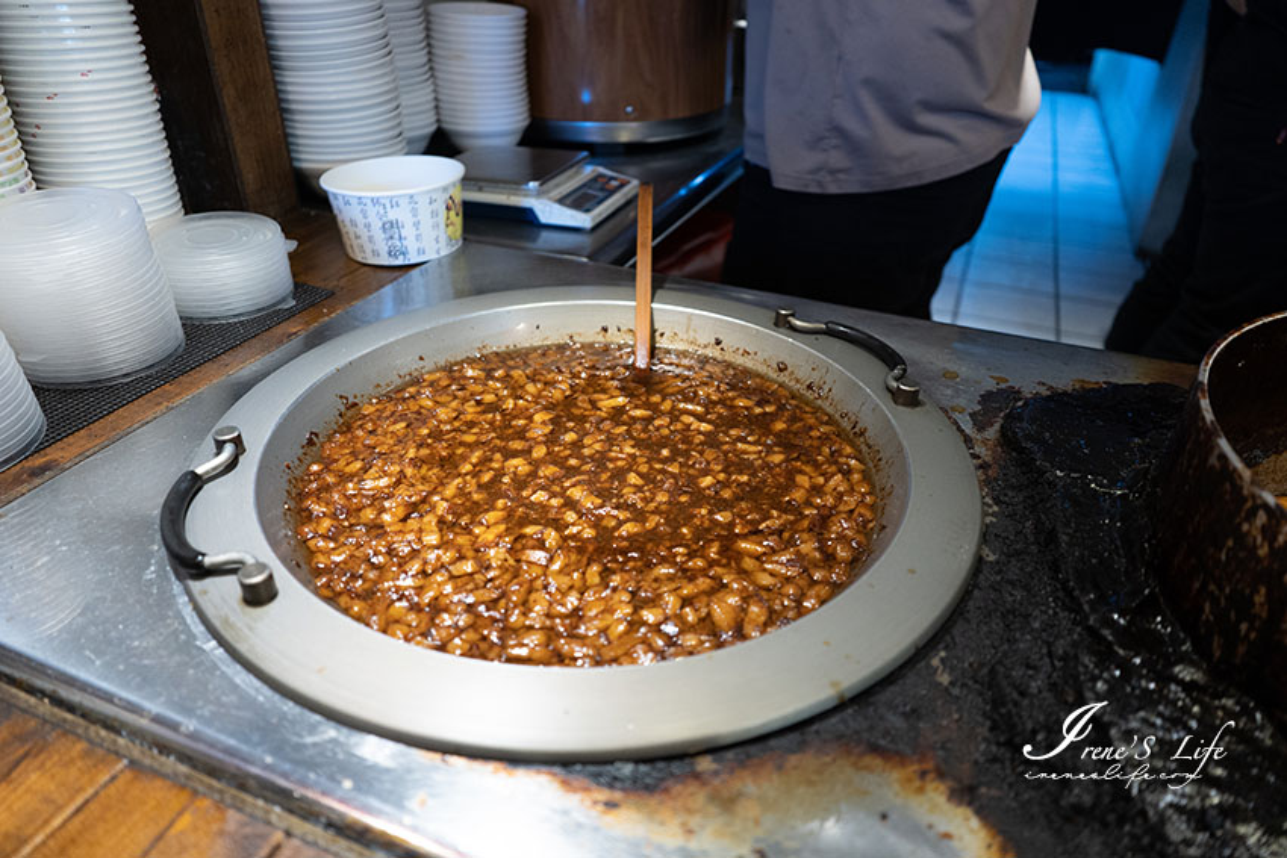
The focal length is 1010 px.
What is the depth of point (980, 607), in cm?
65.7
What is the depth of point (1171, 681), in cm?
60.5
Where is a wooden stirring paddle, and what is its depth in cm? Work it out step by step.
Position in the image: (644, 279)
Endpoints: (642, 368), (645, 183)
Apparent size = sqrt((645 - 642)^2 + (368 - 183)^2) = 185 px
Actual size ≈ 17.6 cm
Depth = focal length * actual size / apparent size = 1010 * 17.6 / 185 = 96.1 cm
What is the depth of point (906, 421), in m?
0.789
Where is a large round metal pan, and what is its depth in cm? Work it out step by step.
Position in the image: (591, 693)
Endpoints: (203, 548), (978, 542)
Apparent size = sqrt((978 - 203)^2 + (548 - 542)^2) = 775 px
Actual size ≈ 49.3 cm
Depth = focal length * actual size / apparent size = 1010 * 49.3 / 775 = 64.2 cm
